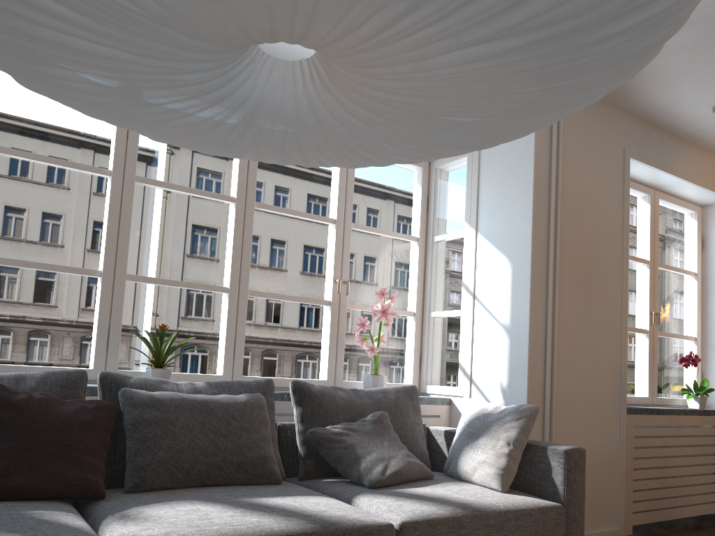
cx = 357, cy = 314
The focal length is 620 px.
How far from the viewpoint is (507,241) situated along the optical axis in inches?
148

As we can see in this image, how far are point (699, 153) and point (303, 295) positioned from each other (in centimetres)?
4916

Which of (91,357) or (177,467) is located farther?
(91,357)

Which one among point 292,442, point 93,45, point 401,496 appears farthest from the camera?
point 292,442

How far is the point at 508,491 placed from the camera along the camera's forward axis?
9.38ft

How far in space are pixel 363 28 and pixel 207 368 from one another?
173ft

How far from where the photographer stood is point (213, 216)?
53165 millimetres

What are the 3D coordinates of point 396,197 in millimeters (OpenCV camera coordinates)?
(3479, -10344, 54448)

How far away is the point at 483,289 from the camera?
388 cm

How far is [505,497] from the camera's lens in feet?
8.97

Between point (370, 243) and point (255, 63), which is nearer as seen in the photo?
point (255, 63)

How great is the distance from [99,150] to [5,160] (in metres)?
7.48

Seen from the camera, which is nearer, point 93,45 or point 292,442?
point 93,45

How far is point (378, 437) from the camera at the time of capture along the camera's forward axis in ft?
9.88

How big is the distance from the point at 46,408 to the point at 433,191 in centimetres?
294

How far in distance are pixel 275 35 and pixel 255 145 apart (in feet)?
1.54

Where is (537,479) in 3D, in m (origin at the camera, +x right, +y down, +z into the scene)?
(0.85, 0.78, 2.91)

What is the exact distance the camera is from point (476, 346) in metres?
3.88

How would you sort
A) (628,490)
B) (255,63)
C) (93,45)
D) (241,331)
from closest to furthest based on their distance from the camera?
1. (93,45)
2. (255,63)
3. (241,331)
4. (628,490)

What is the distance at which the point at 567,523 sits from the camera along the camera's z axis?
2.78 m

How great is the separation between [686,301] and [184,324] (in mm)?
39509

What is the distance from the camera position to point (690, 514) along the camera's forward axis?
438cm

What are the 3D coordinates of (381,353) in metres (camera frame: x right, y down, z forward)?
(2.06, 3.35, 52.92)
